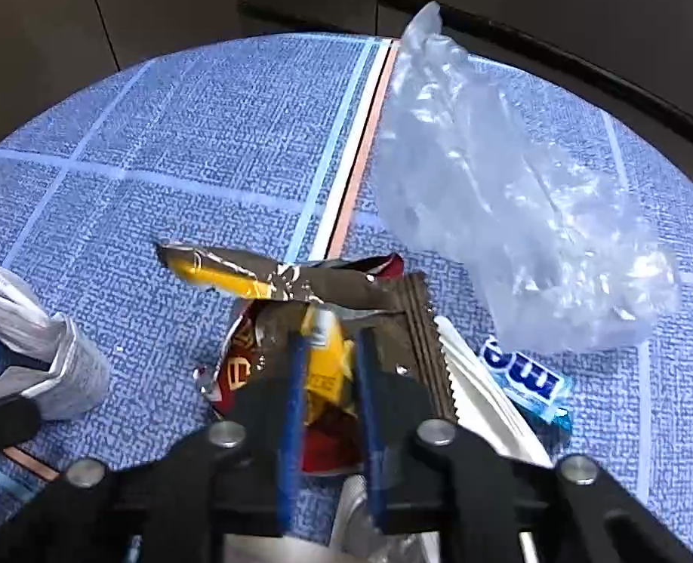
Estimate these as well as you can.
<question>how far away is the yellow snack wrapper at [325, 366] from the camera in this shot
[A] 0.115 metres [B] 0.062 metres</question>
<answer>A</answer>
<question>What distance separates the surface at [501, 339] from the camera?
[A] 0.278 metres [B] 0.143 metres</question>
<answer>B</answer>
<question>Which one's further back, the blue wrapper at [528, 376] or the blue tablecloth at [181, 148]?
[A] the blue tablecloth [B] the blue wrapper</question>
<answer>A</answer>
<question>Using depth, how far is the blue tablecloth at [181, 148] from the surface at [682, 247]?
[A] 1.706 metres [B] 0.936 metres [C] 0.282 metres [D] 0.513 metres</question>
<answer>C</answer>
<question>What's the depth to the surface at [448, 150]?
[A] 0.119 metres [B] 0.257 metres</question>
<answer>A</answer>
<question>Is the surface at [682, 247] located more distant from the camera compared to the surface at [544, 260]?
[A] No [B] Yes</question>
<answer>B</answer>
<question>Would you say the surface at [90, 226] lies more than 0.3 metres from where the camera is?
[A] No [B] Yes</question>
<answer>A</answer>
